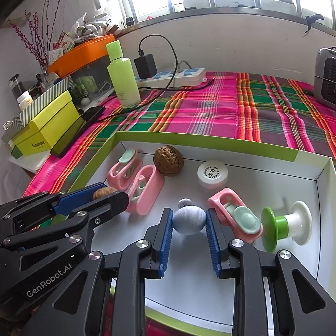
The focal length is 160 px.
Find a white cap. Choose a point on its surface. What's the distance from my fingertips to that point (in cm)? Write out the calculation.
Where the fingertips would meet: at (188, 217), depth ≈ 12.9 cm
White cap: at (212, 174), depth ≈ 13.4 cm
Forward = object depth − fingertip depth = 13.4 − 12.9 = 0.5 cm
Right of the fingertips ≈ 2.0 cm
Down from the fingertips ≈ -3.6 cm
Total distance = √(forward² + right² + down²) = √(0.5² + 2.0² + (-3.6)²) = 4.1 cm
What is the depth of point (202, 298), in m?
0.089
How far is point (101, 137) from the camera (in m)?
0.250
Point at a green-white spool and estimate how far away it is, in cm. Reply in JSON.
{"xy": [286, 226], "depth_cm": 8.3}
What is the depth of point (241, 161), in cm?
15.1
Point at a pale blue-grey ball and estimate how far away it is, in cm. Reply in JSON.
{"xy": [188, 221], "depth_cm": 10.8}
